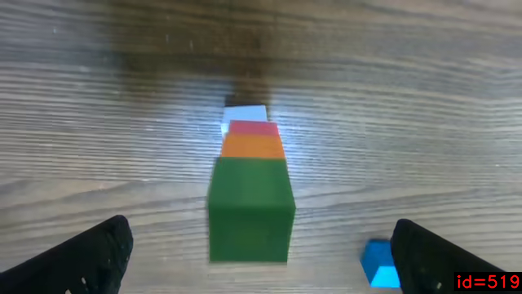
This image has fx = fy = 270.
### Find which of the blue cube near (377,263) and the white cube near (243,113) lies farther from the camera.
the blue cube

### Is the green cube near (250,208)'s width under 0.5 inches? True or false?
false

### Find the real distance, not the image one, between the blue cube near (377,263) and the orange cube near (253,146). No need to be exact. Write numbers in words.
seven inches

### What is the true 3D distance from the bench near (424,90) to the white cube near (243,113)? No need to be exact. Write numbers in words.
five inches

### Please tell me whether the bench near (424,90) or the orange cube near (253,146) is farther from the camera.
the bench

